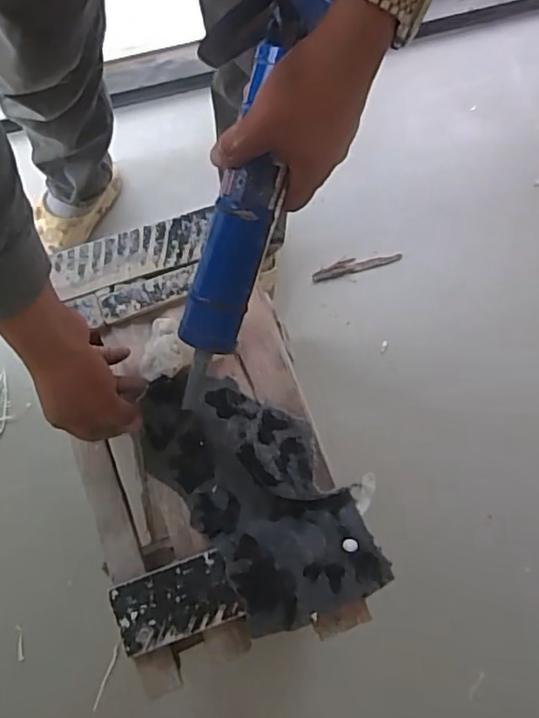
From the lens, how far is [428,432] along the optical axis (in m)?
1.077

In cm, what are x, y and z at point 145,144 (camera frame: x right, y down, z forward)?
(-24.9, -43.0, 116.5)

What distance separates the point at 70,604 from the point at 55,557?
0.082 meters

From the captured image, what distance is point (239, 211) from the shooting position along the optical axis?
441 mm

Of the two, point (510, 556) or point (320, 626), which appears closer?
point (320, 626)

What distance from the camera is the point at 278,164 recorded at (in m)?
0.434

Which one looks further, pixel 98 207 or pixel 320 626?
pixel 98 207

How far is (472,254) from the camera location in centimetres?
113.2

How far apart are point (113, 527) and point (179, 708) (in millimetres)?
577

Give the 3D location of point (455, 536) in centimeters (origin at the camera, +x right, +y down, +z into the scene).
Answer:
(31.9, 30.5, 102.9)

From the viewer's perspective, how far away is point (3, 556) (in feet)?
3.227

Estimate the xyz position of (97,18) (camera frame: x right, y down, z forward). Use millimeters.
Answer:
(-198, -390, 662)

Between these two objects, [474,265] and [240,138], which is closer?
[240,138]

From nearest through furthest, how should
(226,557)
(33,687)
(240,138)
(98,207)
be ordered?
1. (240,138)
2. (226,557)
3. (33,687)
4. (98,207)

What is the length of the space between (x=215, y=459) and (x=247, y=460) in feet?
0.133

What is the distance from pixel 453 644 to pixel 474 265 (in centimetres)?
66.0

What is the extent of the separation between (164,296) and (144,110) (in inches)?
28.86

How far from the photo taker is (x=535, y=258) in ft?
3.720

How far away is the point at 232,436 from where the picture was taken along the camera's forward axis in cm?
54.8

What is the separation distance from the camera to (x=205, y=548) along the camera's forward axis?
541 millimetres

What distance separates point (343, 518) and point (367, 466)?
0.516m

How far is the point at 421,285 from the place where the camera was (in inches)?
44.00

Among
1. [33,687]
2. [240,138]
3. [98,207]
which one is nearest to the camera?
[240,138]
